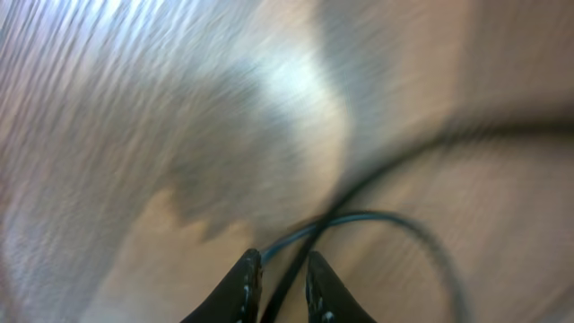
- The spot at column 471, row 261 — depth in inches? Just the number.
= 6.0
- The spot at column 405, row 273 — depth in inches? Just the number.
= 5.7
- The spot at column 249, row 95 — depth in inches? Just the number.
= 4.6
